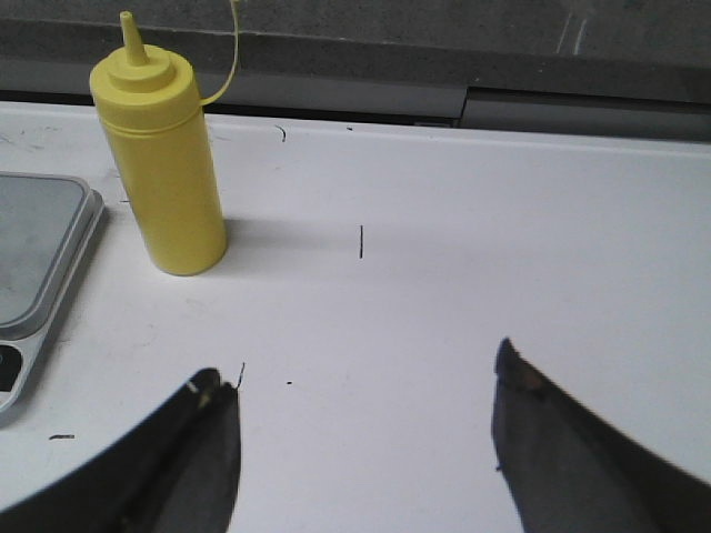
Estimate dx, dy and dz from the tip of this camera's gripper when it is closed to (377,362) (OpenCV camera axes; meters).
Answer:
(0.015, 0.048, 0.283)

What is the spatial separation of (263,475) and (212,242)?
0.179m

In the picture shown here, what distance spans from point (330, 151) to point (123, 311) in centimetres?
24.7

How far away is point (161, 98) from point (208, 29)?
210 mm

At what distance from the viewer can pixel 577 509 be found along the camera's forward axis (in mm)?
76

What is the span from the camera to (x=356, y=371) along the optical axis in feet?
1.293

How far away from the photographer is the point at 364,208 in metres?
0.500

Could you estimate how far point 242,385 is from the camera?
1.254 feet

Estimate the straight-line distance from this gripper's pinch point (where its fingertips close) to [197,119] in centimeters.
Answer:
27.6

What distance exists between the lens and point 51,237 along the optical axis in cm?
40.8

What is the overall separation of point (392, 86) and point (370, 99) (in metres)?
0.027

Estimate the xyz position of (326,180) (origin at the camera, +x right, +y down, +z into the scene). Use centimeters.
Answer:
(-2.5, -7.0, 51.9)

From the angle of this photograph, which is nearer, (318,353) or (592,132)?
(318,353)

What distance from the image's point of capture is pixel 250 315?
0.418 m

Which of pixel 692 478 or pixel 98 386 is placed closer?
pixel 692 478

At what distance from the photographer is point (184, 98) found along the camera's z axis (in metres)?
0.328

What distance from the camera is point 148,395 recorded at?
1.225 feet

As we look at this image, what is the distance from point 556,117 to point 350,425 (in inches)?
15.49

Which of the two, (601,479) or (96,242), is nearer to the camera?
(601,479)

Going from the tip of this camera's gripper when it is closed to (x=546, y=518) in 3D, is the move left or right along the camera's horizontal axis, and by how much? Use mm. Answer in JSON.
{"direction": "right", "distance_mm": 28}

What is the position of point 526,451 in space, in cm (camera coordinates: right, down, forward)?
(3.0, 3.4, 9.5)

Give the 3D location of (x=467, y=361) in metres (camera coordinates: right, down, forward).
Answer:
(0.085, 0.080, 0.405)

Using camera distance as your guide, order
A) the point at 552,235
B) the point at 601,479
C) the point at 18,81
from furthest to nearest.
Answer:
the point at 18,81
the point at 552,235
the point at 601,479

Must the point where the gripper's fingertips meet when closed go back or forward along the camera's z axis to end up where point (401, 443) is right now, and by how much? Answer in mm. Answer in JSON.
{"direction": "forward", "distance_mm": 246}

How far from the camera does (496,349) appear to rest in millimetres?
414

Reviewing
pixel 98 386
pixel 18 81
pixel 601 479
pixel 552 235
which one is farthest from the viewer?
pixel 18 81

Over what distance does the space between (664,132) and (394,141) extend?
289 mm
